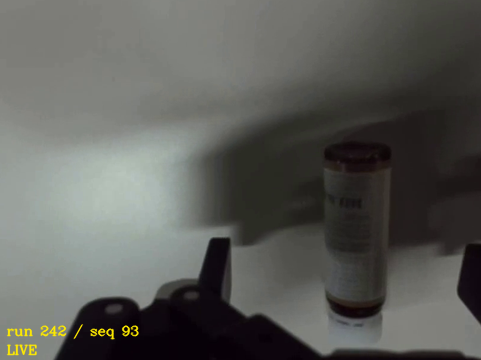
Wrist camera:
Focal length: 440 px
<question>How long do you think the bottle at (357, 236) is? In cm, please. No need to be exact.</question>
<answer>7 cm</answer>
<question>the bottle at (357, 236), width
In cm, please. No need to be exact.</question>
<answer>2 cm</answer>
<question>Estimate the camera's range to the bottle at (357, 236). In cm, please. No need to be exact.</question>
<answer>15 cm</answer>
